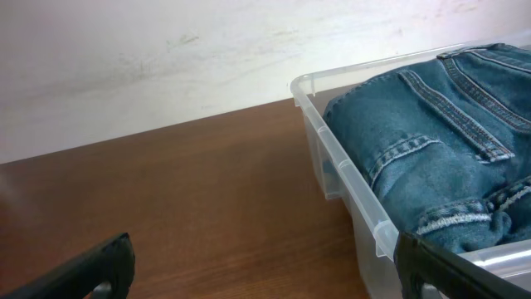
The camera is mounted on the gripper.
Depth-wise, along the approach, the container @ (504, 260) lies in front of the fingers by 1 centimeter.
In the left-right direction, the container is displaced from the claw by 10 centimeters to the right.
